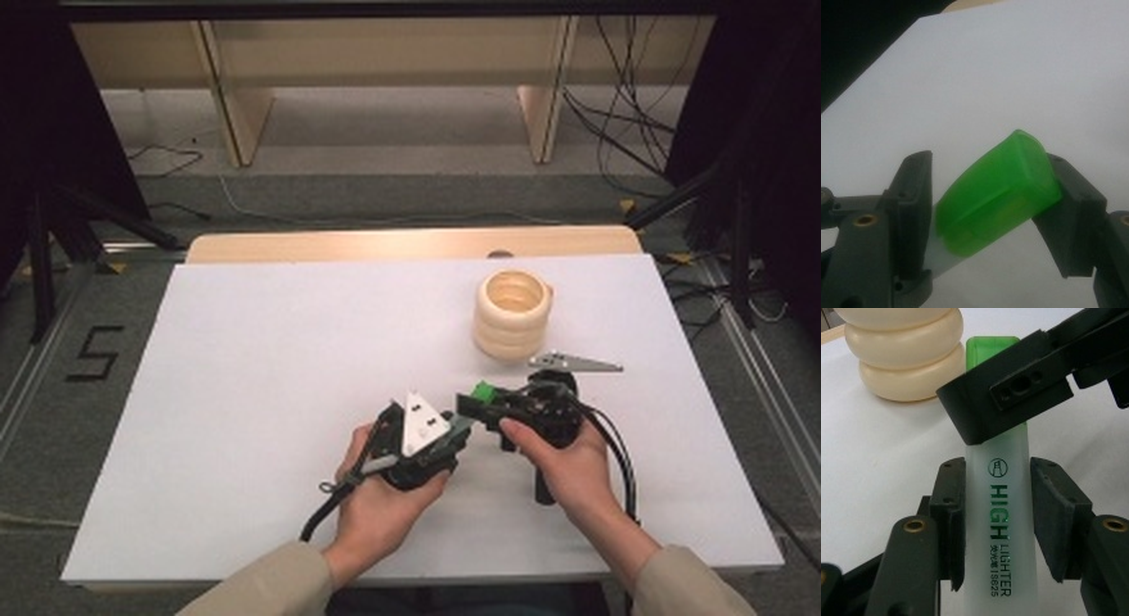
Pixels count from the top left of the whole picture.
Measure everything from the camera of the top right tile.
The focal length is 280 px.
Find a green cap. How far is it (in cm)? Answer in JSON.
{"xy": [997, 193], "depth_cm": 7.7}
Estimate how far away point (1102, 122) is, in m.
0.194
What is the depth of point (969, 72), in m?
0.328
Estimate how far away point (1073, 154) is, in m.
0.189
